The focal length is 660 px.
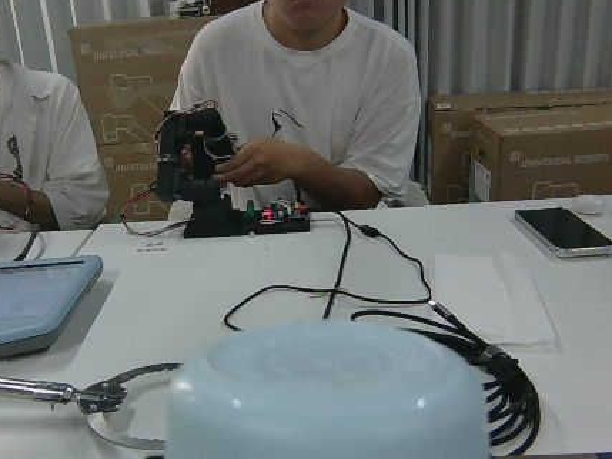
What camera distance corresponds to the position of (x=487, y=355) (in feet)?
2.13

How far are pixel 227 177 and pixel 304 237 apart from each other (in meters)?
0.30

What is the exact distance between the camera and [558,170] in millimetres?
2547

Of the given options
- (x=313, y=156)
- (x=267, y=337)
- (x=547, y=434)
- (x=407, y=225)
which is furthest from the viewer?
(x=313, y=156)

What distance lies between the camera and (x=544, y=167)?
2.54 meters

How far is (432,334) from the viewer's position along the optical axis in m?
0.69

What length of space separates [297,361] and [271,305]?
2.226 ft

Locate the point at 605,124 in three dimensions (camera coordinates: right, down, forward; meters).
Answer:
(1.128, -0.395, 2.556)

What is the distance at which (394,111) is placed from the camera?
4.516ft

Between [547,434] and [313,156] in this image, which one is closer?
[547,434]

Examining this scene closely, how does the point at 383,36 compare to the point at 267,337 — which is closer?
the point at 267,337

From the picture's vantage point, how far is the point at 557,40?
10.511ft

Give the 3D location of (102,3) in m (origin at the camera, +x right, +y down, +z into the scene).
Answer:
(-0.923, -1.024, 2.958)

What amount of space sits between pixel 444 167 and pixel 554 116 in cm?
51.2

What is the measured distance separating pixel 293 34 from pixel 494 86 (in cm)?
220.7

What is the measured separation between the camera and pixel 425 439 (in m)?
0.11

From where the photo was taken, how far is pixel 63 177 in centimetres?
134.6

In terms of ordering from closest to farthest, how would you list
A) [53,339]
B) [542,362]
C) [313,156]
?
[542,362] → [53,339] → [313,156]

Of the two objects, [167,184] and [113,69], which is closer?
[167,184]

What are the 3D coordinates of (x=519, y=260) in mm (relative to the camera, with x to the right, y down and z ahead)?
(279, 40, 879)

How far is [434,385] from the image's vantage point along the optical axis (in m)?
0.12

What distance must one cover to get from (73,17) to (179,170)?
2.26m

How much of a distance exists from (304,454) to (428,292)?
723 mm
